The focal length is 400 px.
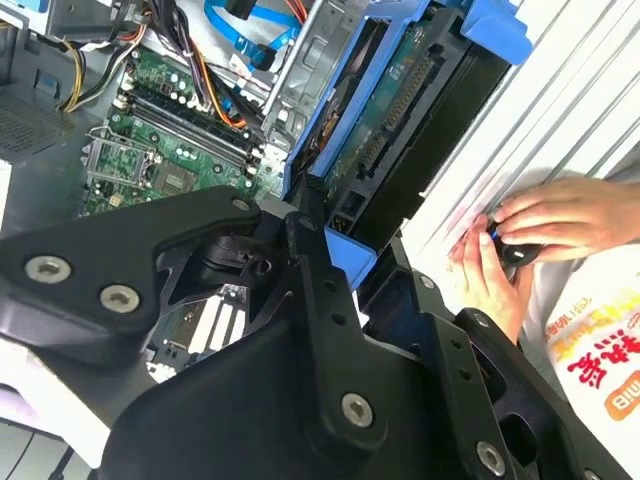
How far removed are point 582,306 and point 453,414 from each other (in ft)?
2.328

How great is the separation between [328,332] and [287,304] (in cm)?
1.8

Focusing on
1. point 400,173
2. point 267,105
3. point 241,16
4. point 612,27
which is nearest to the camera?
point 400,173

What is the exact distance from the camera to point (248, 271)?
11.3 cm

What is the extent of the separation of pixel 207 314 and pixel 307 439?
1.545 feet

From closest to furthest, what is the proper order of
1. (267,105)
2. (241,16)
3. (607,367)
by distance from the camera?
1. (241,16)
2. (267,105)
3. (607,367)

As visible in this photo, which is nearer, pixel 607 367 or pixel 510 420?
pixel 510 420

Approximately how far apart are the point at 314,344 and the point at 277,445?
0.018 metres

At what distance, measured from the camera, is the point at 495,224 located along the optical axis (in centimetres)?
48.0

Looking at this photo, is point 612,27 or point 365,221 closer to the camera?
point 365,221

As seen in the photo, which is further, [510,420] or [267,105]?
[267,105]

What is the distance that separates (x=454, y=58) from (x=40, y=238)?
0.100m

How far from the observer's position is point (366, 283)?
13.6 cm

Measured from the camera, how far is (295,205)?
0.144m

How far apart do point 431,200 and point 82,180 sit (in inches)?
16.34

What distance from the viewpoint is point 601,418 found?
1.850ft

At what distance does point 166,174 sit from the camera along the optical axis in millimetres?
454

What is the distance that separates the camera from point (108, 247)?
0.074 m

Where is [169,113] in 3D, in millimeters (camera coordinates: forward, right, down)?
(410, -154, -130)

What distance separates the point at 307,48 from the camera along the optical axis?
0.274m

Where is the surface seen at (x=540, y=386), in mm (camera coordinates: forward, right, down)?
(97, 55, 37)

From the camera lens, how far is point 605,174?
1.561 feet

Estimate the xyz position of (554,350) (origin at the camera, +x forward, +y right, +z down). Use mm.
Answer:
(661, 397, 189)
